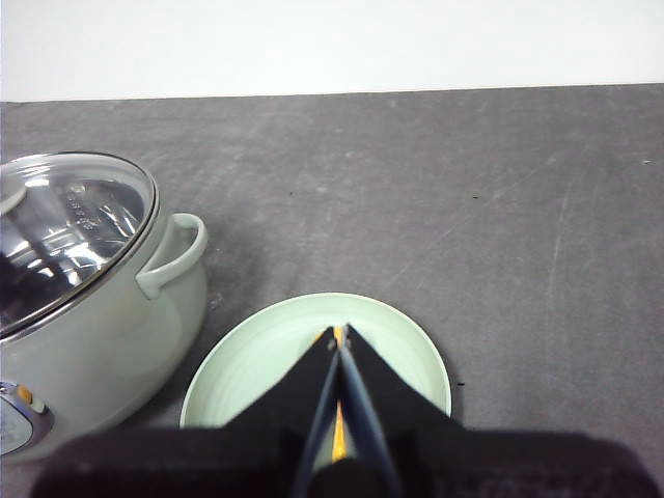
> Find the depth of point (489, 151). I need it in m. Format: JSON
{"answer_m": 0.60}
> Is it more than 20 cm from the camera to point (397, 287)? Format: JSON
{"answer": true}
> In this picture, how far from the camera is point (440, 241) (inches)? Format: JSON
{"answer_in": 19}
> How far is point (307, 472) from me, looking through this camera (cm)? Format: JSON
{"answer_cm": 8}
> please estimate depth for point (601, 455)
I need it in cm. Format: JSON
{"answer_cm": 5}
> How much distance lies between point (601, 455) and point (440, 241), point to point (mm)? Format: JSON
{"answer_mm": 445}
